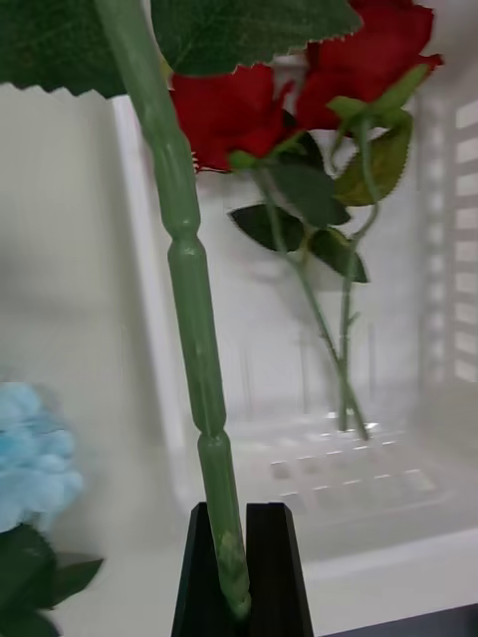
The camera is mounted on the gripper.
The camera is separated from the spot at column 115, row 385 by thirty-two centimetres.
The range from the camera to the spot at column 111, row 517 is thirty-four centimetres.
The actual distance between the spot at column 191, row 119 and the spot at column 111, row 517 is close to thirty-two centimetres.
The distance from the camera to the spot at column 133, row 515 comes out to thirty-four centimetres.
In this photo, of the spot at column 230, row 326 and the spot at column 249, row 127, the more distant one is the spot at column 230, row 326.
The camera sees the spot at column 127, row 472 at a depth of thirty-four centimetres.
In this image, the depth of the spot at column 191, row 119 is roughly twenty-three centimetres.
